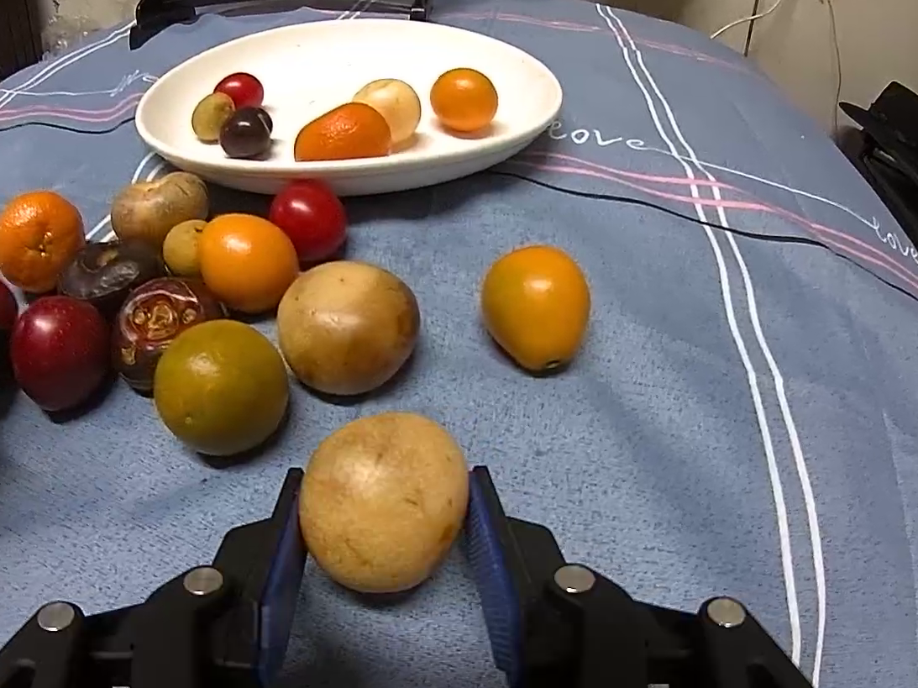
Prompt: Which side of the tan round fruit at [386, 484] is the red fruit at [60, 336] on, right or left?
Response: left

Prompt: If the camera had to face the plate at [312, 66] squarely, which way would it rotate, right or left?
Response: left

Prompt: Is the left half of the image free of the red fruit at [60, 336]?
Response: no

